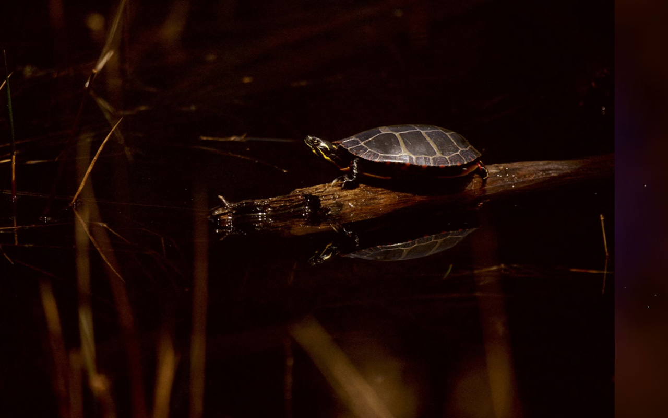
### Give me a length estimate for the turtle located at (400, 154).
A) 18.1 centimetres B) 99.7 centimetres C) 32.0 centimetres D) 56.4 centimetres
A) 18.1 centimetres

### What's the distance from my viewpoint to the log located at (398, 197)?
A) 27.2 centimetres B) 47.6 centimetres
B) 47.6 centimetres

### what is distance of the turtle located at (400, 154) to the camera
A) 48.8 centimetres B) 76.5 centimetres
A) 48.8 centimetres

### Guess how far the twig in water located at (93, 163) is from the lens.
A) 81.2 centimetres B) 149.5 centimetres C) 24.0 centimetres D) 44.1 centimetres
D) 44.1 centimetres

